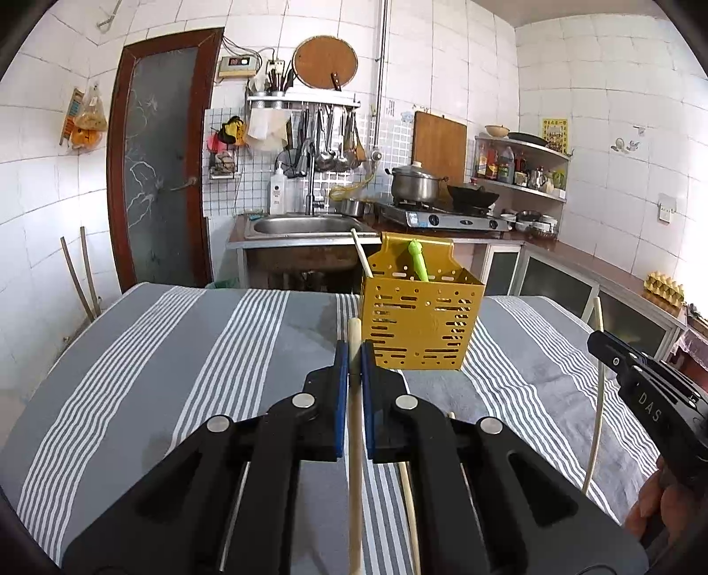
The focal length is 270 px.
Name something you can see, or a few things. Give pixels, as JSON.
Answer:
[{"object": "chopstick", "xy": [355, 442]}]

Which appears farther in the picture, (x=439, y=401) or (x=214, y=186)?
(x=214, y=186)

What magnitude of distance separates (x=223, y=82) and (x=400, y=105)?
3.392 feet

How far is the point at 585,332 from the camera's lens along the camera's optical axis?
1.387ft

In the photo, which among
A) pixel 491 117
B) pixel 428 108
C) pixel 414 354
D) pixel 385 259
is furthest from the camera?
pixel 491 117

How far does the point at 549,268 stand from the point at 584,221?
2.087 ft

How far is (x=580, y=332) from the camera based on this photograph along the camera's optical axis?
0.425m

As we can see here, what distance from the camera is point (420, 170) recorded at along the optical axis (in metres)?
1.207

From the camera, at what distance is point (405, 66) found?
1.287m

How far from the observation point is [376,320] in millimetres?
326

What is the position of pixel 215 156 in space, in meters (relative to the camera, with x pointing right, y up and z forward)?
(-0.640, 0.581, 1.057)

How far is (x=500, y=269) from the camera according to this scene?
54.26 inches

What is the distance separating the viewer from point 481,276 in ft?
4.382

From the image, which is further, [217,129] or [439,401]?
[217,129]

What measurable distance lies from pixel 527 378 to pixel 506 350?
71mm

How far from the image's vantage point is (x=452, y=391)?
30.9 centimetres

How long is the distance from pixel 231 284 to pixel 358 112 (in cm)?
119.3

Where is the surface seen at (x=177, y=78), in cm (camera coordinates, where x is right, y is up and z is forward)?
(-94.6, 109.4, 92.1)
